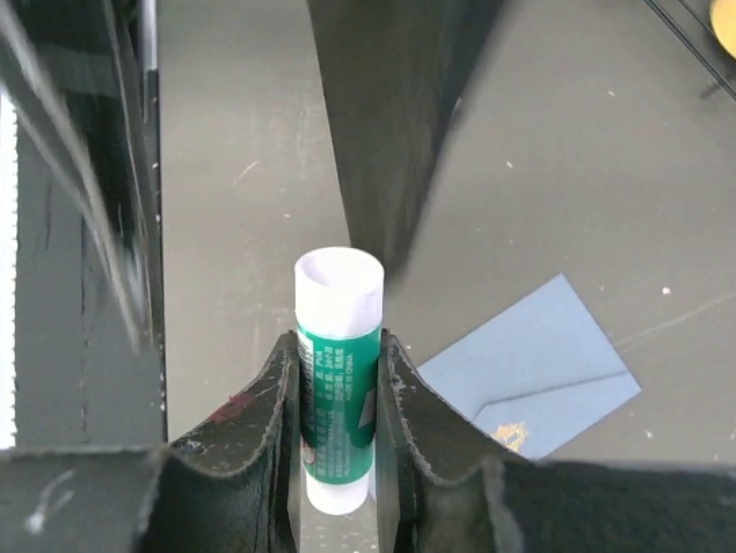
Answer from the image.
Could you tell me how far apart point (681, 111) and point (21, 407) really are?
22.9 inches.

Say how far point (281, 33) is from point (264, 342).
10.2 inches.

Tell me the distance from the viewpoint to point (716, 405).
16.4 inches.

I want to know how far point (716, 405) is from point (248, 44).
18.8 inches.

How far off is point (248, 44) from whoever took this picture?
17.4 inches.

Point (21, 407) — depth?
15.9 inches.

